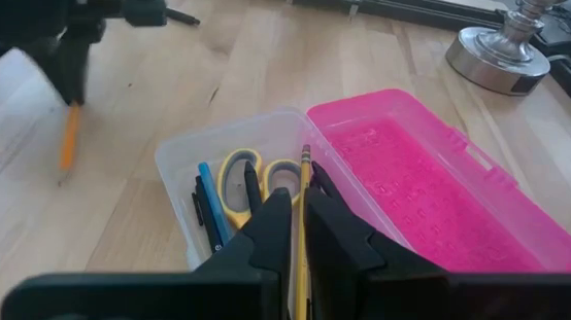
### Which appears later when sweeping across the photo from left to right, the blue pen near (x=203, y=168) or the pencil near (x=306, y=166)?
the pencil

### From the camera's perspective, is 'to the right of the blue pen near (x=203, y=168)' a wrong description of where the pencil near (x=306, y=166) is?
no

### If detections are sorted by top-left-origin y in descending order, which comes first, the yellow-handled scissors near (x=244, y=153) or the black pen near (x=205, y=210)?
the black pen

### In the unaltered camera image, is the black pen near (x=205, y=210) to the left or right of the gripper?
left

